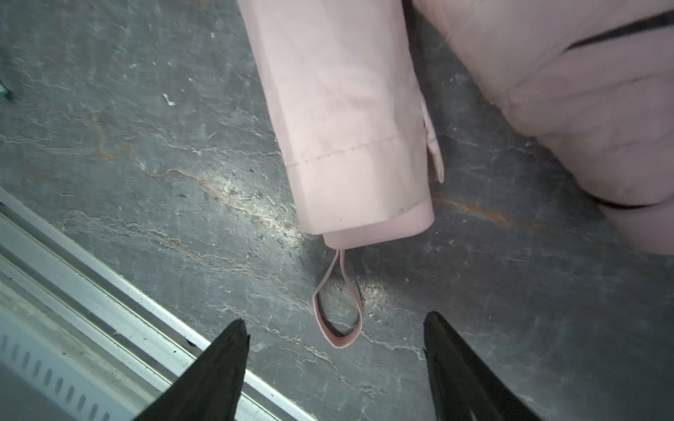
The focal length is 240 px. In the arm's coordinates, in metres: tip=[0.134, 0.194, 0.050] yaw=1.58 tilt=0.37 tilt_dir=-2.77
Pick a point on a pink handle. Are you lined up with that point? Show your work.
Pink handle: at (340, 342)
Where the gripper would land: (344, 287)
Gap right in the picture ≈ -0.001 m
Gap up in the picture ≈ -0.033 m
Picture right, in the arm's axes = (cos(yaw), sin(yaw)) = (cos(1.58), sin(1.58)) = (-0.009, 1.000)
Picture up, in the arm's axes = (-sin(yaw), cos(yaw)) = (-1.000, -0.009)
Move = gap right · picture right + gap up · picture up = -0.001 · (-0.009, 1.000) + (-0.033) · (-1.000, -0.009) = (0.033, -0.001) m
New position = tip + move = (0.134, 0.194) + (0.033, -0.001) = (0.167, 0.193) m
Length of the move = √(0.033² + (-0.001)²) = 0.033 m
Lined up (within 0.02 m)? 0.033 ≥ 0.02, so no
